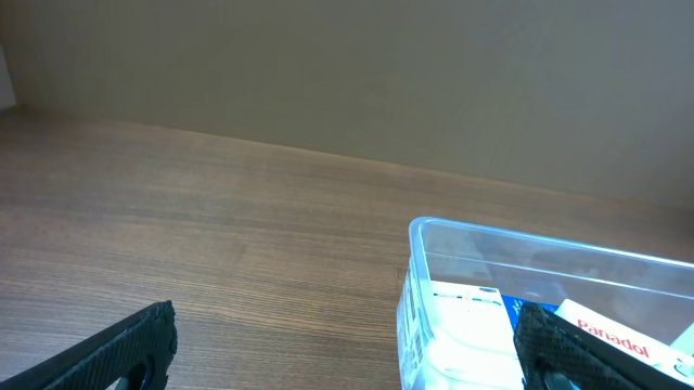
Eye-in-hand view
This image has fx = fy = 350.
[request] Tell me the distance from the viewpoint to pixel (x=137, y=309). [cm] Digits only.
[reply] 28.7
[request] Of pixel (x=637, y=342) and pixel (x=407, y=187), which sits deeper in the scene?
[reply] pixel (x=407, y=187)
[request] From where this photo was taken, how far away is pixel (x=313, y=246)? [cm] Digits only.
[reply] 39.8
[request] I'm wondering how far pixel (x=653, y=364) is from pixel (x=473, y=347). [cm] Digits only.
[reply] 12.7
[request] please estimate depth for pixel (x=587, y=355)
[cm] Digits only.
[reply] 6.7
